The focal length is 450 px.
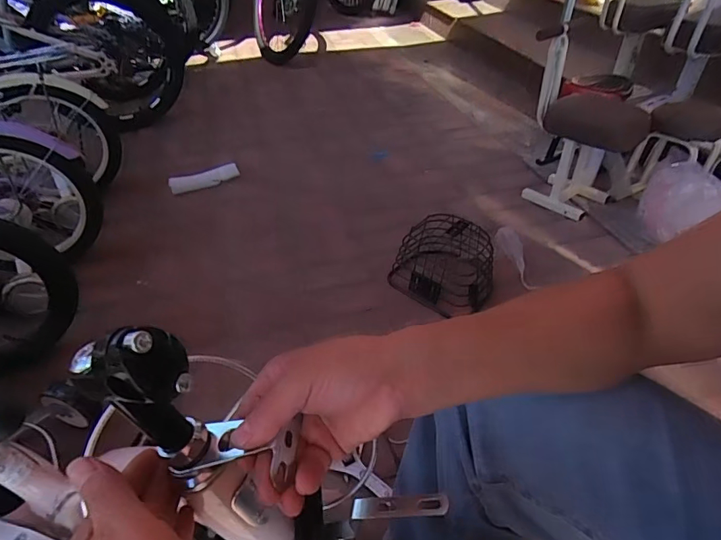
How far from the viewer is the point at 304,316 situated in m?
1.072

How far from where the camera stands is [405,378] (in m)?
0.283

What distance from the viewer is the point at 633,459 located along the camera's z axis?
337 mm

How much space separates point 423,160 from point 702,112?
2.526 ft

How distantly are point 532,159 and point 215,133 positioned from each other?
1.220 meters

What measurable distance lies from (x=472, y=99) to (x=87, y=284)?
169.8cm

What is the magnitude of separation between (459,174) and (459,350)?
4.280ft

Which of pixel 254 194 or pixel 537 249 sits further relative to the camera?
pixel 254 194

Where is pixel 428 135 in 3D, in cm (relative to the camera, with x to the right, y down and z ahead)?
(26.4, -52.8, 177.4)

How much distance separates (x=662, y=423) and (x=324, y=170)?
1313 millimetres

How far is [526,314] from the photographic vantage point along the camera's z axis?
32.0cm

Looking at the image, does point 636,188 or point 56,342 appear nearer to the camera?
point 56,342

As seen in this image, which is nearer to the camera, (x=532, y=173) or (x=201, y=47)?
(x=532, y=173)

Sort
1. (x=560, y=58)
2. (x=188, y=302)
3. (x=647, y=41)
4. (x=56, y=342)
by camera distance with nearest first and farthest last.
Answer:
(x=56, y=342) < (x=188, y=302) < (x=560, y=58) < (x=647, y=41)

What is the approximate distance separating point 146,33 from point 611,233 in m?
2.009

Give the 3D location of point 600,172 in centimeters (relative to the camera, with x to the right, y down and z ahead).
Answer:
(72.0, -29.1, 137.2)

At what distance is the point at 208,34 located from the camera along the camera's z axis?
242.7cm

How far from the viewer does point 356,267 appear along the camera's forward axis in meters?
1.188

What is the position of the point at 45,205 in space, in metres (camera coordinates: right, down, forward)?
(-0.872, -0.178, 1.219)

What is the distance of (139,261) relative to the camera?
116.2 centimetres

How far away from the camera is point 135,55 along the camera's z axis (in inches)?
82.99

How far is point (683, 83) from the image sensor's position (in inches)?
55.60

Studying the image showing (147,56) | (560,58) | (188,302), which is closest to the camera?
(188,302)
